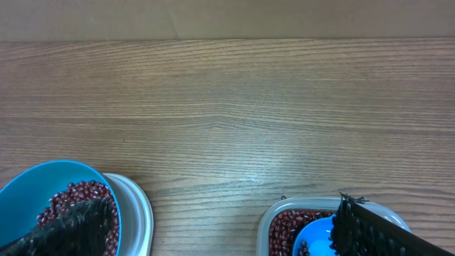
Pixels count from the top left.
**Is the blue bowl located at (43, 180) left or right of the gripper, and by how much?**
Left: 22.8 centimeters.

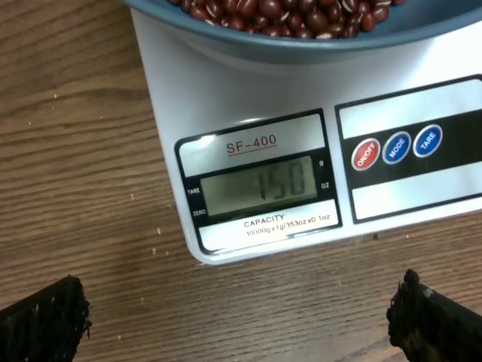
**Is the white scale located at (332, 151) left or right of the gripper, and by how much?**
Right: 4.0 centimeters.

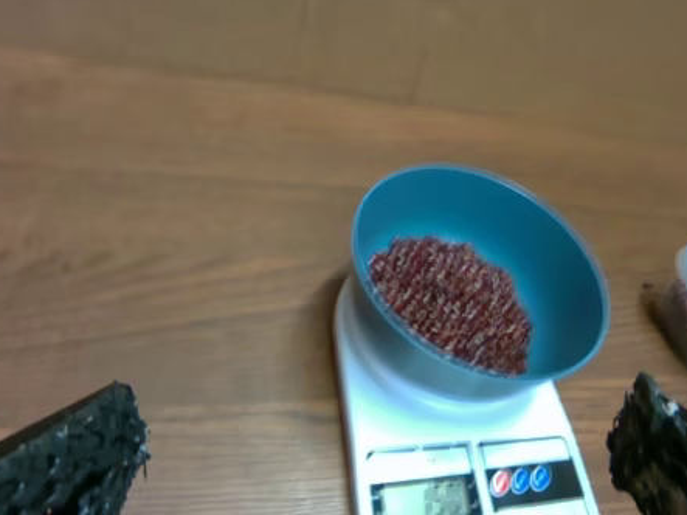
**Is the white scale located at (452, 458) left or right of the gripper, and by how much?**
Right: 3.8 centimeters.

